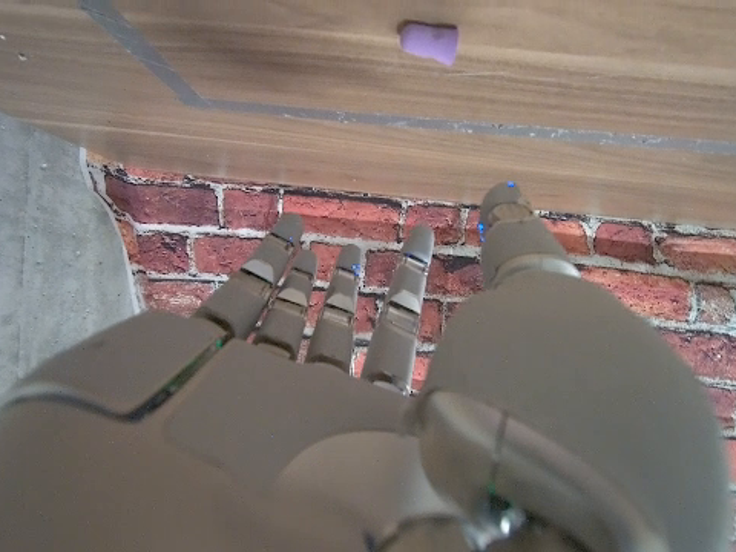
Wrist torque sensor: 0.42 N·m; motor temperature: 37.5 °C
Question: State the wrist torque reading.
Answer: 0.42 N·m

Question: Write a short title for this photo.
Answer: Robot Hand Reaching Toward a Table

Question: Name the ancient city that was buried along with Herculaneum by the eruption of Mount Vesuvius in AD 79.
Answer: Pompeii was buried along with Herculaneum by that eruption.

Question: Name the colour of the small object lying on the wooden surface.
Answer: The small object is purple.

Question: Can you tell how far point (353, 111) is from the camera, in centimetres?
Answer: Depth: 25.1 cm.

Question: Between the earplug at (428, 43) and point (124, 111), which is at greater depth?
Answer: Probably point (124, 111).

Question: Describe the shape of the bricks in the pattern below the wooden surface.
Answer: The bricks are rectangular.

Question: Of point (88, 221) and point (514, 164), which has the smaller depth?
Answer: Point (514, 164) is closer.

